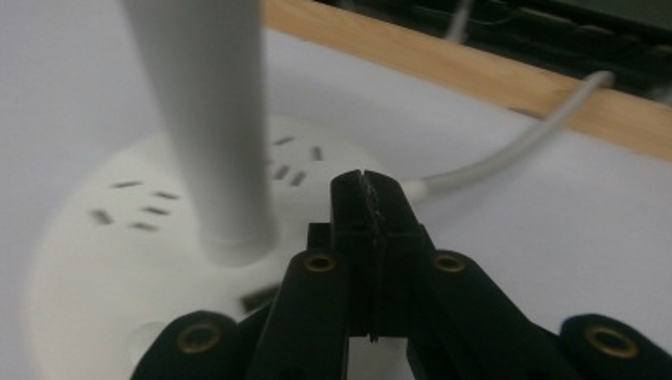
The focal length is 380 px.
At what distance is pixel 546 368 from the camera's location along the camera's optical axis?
5.0 cm

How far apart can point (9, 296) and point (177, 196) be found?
0.225 feet

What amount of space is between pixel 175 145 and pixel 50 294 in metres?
0.059

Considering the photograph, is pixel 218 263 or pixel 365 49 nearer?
pixel 218 263

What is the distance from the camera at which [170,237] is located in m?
0.110

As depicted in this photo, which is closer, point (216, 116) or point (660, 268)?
point (216, 116)

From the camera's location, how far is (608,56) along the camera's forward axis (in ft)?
5.088

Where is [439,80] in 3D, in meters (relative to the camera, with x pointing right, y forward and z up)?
(0.075, 0.272, 0.079)

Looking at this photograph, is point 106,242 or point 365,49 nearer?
point 106,242

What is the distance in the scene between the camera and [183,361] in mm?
51

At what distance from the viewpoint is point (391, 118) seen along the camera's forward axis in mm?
204

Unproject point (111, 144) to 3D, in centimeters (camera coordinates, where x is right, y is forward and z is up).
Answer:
(-10.5, 17.2, 2.2)

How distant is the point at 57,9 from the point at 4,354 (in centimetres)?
23.6

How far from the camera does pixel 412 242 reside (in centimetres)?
7.6

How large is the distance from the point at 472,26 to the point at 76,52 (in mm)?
1778

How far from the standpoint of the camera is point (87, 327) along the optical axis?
9.3 cm

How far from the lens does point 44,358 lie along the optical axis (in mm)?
87

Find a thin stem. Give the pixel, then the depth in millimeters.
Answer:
(204,107), 68 millimeters
